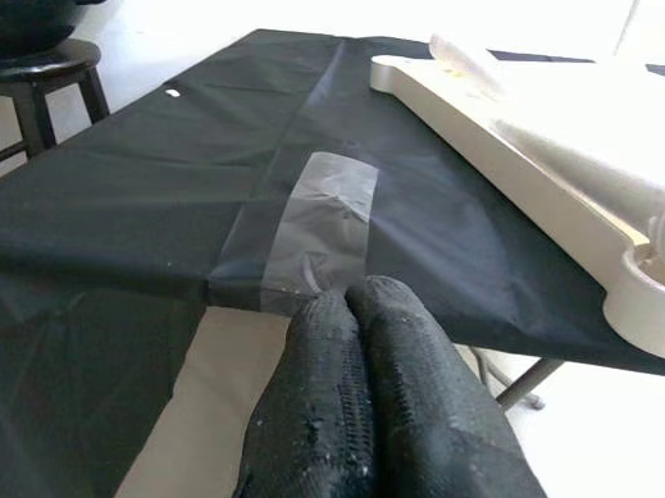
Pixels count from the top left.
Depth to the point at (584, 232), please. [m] around 0.287 meters
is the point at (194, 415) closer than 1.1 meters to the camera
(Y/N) Y
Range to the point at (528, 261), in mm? around 295 millimeters
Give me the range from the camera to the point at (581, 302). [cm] around 26.7 centimeters
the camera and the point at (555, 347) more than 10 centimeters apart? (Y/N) Y
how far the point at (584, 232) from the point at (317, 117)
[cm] around 26.9 centimeters
